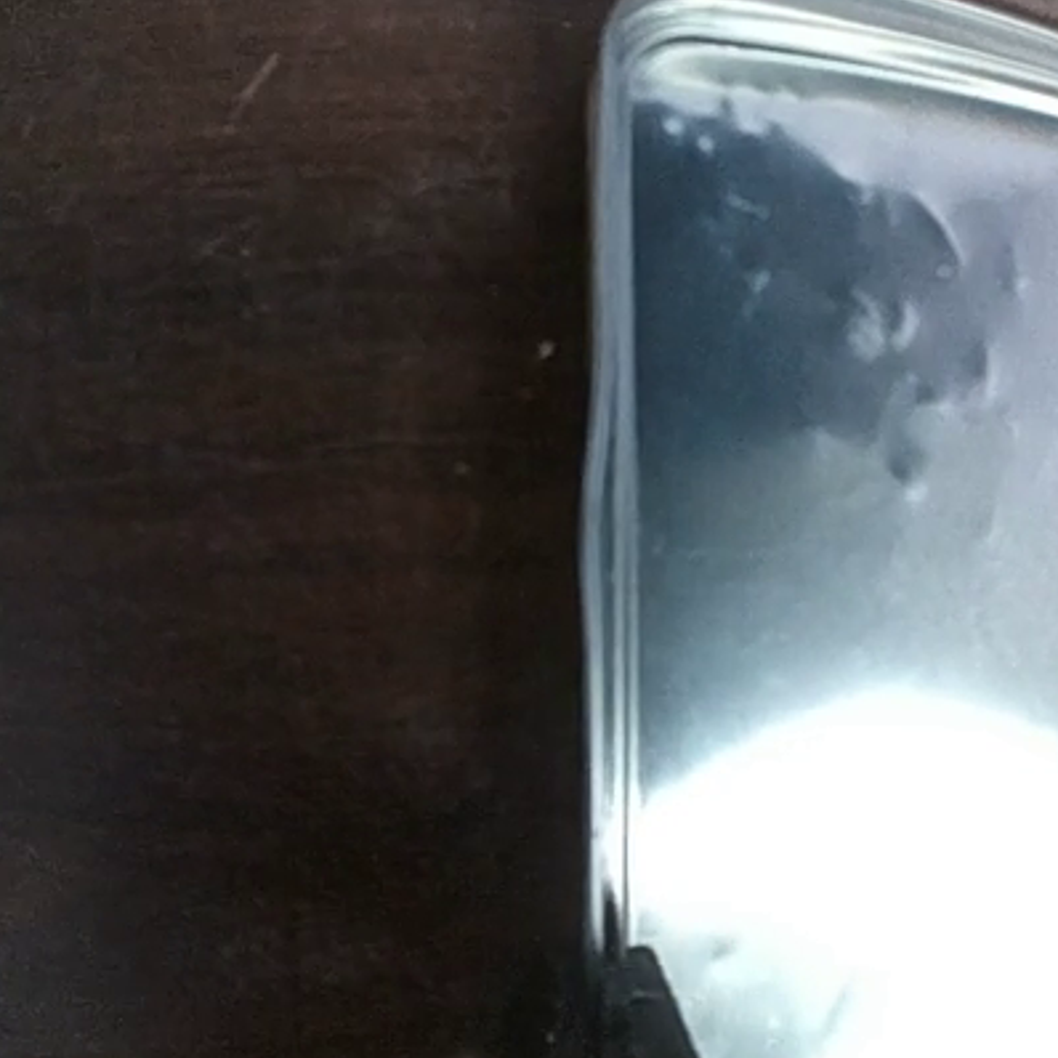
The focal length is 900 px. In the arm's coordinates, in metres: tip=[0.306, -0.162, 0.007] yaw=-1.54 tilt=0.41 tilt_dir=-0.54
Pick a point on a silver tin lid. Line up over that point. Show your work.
Silver tin lid: at (976, 485)
Where the gripper would land: (593, 987)
Offset right in the picture ≈ 0.046 m
Offset up in the picture ≈ 0.057 m
Picture right, in the arm's axes = (cos(yaw), sin(yaw)) = (cos(-1.54), sin(-1.54)) = (0.031, -1.000)
Picture up, in the arm's axes = (-sin(yaw), cos(yaw)) = (1.000, 0.031)
Move = offset right * picture right + offset up * picture up = 0.046 * (0.031, -1.000) + 0.057 * (1.000, 0.031) = (0.058, -0.044) m
New position = tip + move = (0.306, -0.162) + (0.058, -0.044) = (0.364, -0.206) m
Distance to move = sqrt(0.058^2 + (-0.044)^2) = 0.073 m
Lined up before moving (within 0.02 m)? 0.073 >= 0.02, so no
